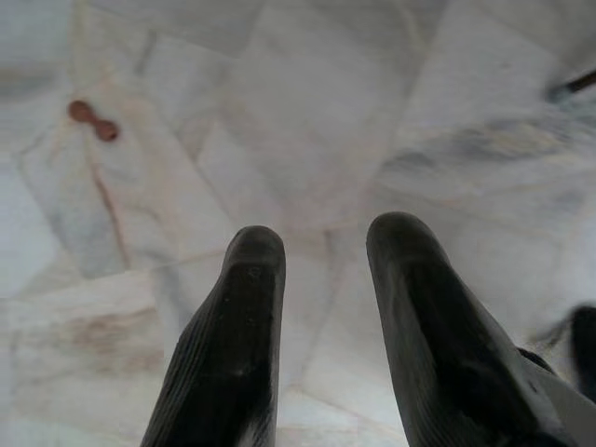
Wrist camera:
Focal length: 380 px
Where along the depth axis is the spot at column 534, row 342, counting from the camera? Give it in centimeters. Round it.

59

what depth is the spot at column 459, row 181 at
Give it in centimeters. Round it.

62

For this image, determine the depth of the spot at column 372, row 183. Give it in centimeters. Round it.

64

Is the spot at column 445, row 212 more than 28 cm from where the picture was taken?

Yes

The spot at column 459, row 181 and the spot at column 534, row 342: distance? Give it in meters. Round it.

0.28

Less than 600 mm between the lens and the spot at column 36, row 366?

No

